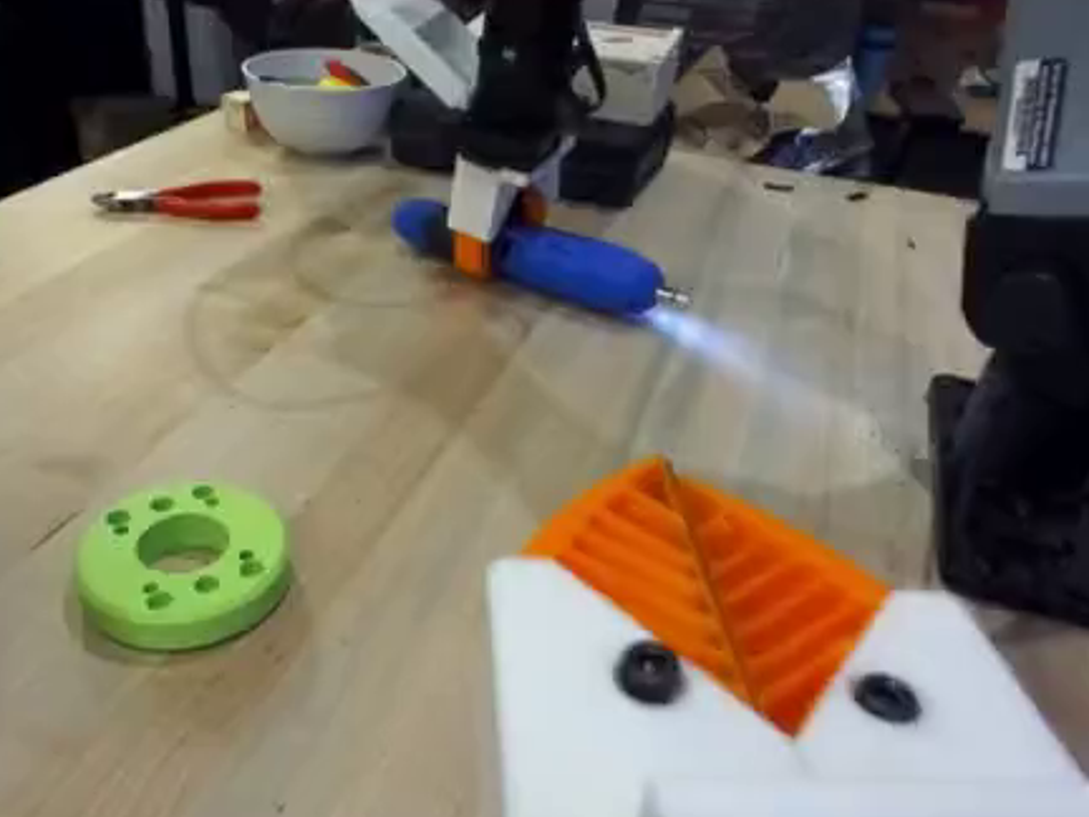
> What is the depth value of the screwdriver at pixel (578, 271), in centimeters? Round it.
62 centimeters.
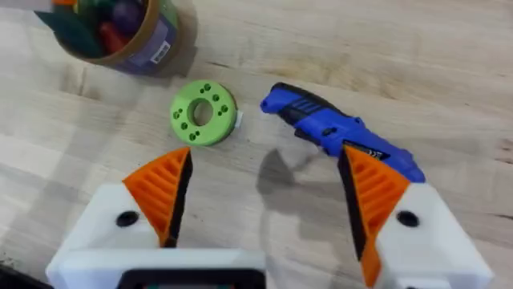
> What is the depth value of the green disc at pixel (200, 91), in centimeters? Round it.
40 centimeters.
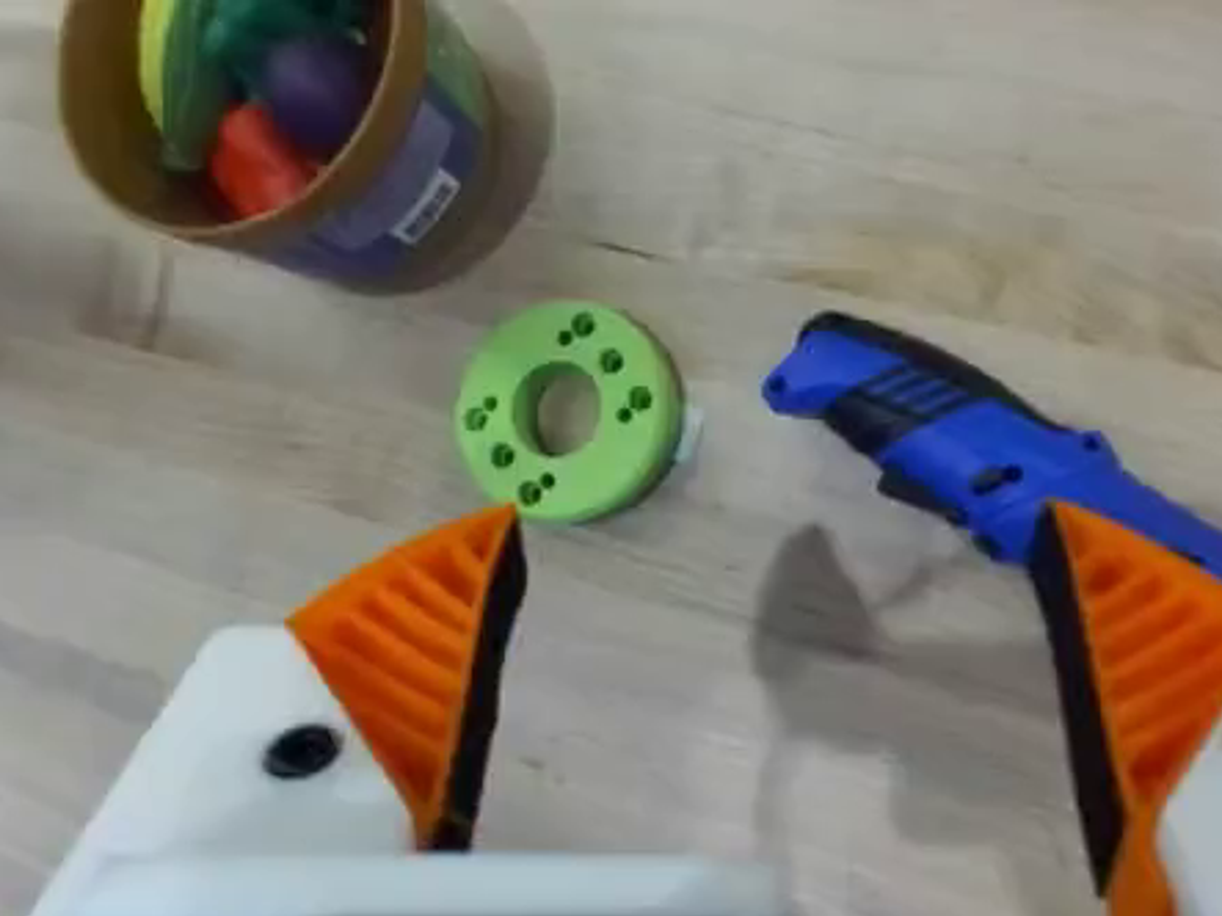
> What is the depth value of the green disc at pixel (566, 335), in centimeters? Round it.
40 centimeters.
